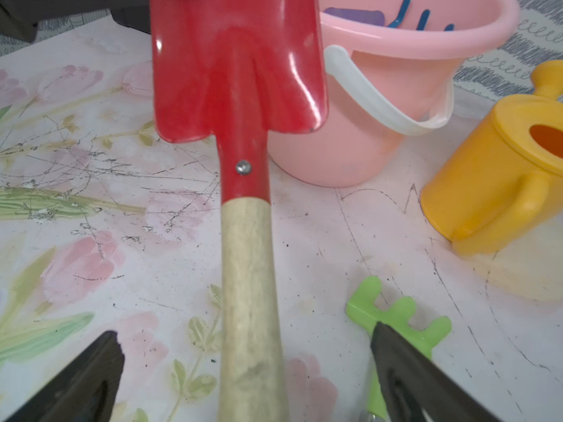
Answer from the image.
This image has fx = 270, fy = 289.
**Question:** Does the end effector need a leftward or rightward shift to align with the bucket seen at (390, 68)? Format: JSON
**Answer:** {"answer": "right"}

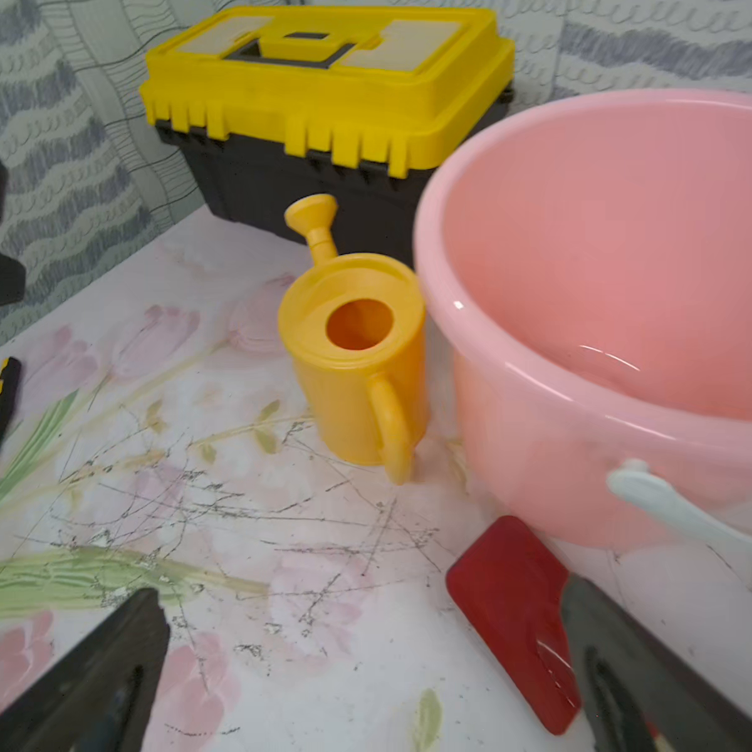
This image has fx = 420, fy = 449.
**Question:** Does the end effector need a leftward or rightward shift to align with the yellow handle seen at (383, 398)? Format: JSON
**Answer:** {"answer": "right"}

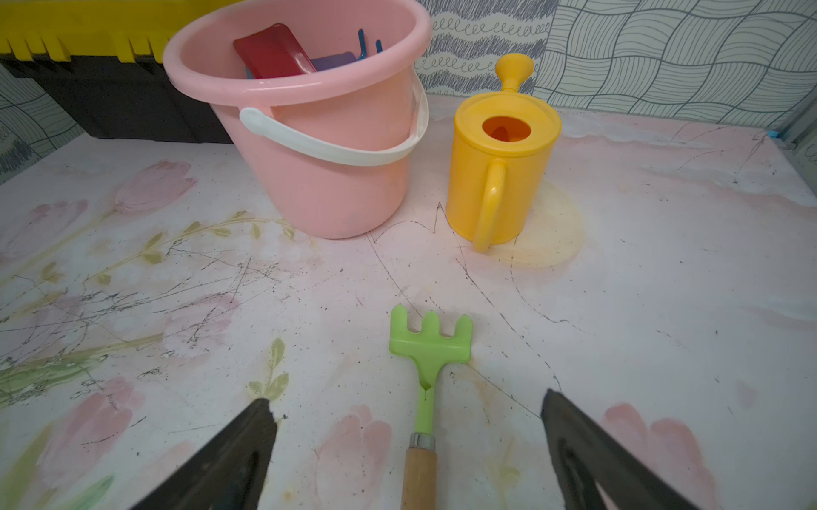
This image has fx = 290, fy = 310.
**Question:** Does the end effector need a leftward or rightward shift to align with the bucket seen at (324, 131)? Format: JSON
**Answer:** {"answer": "left"}

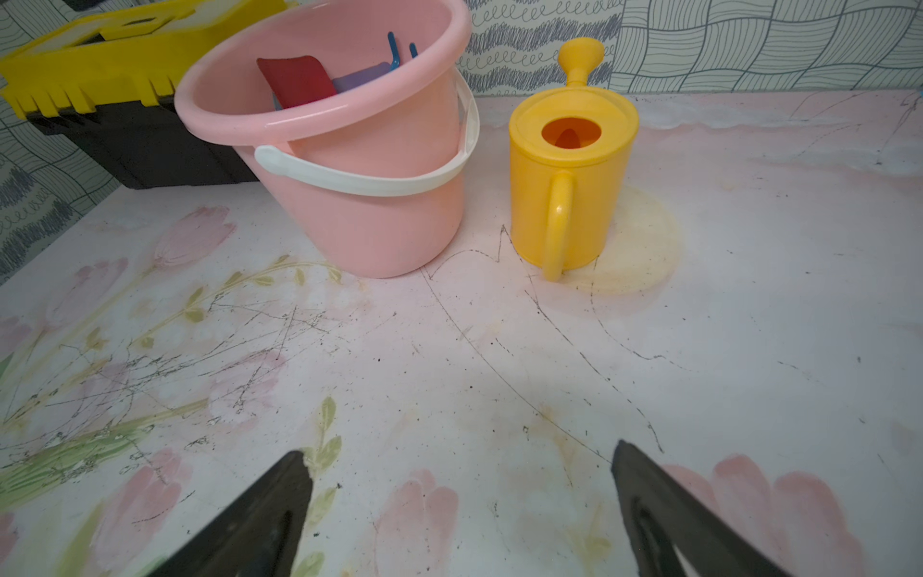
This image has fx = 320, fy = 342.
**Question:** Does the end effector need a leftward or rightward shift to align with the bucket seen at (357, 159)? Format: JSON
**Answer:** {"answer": "left"}

